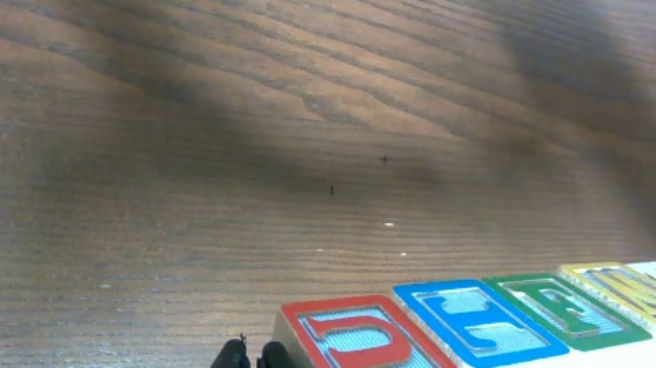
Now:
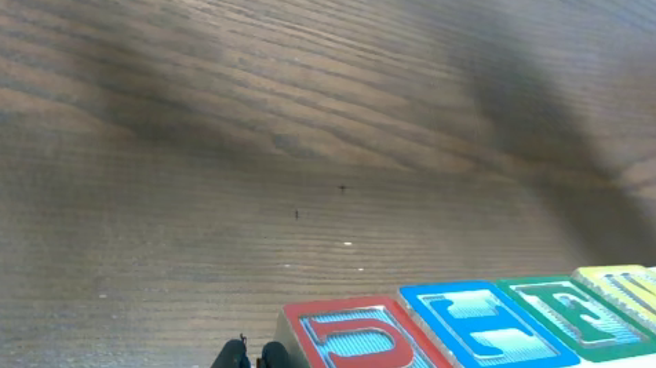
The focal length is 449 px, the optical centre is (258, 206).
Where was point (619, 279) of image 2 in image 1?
moved
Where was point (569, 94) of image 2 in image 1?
[641, 53]
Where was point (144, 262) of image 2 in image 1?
[153, 246]
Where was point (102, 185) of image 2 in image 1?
[104, 153]
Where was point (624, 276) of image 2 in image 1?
moved
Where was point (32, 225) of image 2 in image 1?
[20, 201]
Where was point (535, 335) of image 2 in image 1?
on the gripper
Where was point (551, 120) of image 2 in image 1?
[619, 83]
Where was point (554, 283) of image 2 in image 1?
moved
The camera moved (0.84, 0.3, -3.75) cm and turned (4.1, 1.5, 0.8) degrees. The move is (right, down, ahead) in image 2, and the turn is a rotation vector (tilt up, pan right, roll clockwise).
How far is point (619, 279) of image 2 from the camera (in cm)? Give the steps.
Same point in image 1: it moved, so can't triangulate
Depth by eye ~ 13.2 cm
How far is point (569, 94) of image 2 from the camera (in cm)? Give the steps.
Same point in image 1: (641, 53)
Lens distortion: small
With the camera's turn undone = (641, 53) rotated by (-4.1, -1.5, -0.8) degrees = (611, 86)
Disparity in x = 611 - 569 = 42 px
Pixels from centre = 611 - 258 = 353 px
Depth = (focal length * move right - pixels from centre * move ahead) / disparity = (449 * 0.84 - 353 * (-3.75)) / 42 = (377.16 - (-1323.75)) / 42 = 1700.91 / 42 = 40.5 cm
